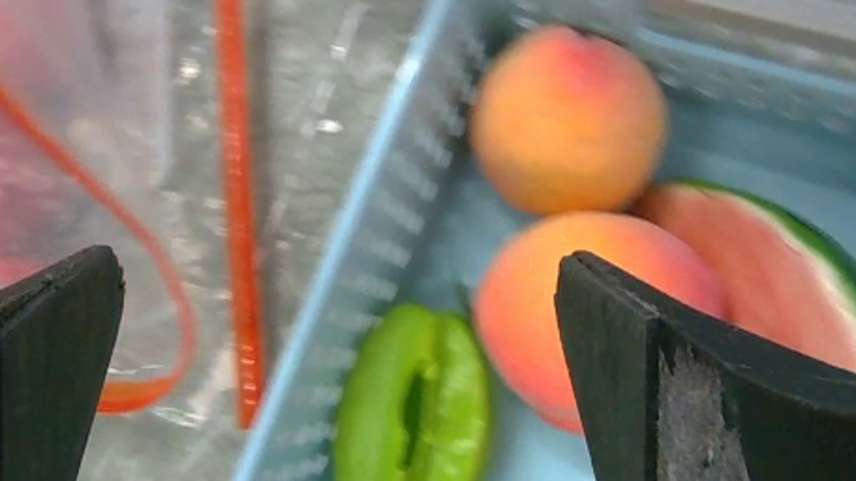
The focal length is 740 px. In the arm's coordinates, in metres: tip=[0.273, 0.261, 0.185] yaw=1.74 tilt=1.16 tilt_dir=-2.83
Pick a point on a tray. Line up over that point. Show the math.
Tray: pixel (811, 104)
Where the gripper would land: (468, 308)
Offset right in the picture ≈ 0.125 m
Offset up in the picture ≈ 0.069 m
Picture right, in the arm's axes = (cos(yaw), sin(yaw)) = (cos(1.74), sin(1.74)) = (-0.168, 0.986)
Picture up, in the arm's axes = (-sin(yaw), cos(yaw)) = (-0.986, -0.168)
Move = offset right × picture right + offset up × picture up = 0.125 × (-0.168, 0.986) + 0.069 × (-0.986, -0.168) = (-0.089, 0.112) m
Goal = tip + move = (0.273, 0.261) + (-0.089, 0.112) = (0.184, 0.373) m
Distance to move = √((-0.089)² + 0.112²) = 0.143 m
Lined up to begin with (within 0.02 m)? 0.143 ≥ 0.02, so no
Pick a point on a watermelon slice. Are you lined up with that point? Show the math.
Watermelon slice: pixel (798, 292)
Where the gripper would land: (468, 308)
Offset right in the picture ≈ 0.108 m
Offset up in the picture ≈ 0.002 m
Picture right, in the arm's axes = (cos(yaw), sin(yaw)) = (cos(1.74), sin(1.74)) = (-0.168, 0.986)
Picture up, in the arm's axes = (-sin(yaw), cos(yaw)) = (-0.986, -0.168)
Move = offset right × picture right + offset up × picture up = 0.108 × (-0.168, 0.986) + 0.002 × (-0.986, -0.168) = (-0.020, 0.106) m
Goal = tip + move = (0.273, 0.261) + (-0.020, 0.106) = (0.253, 0.367) m
Distance to move = √((-0.020)² + 0.106²) = 0.108 m
Lined up (within 0.02 m)? 0.108 ≥ 0.02, so no
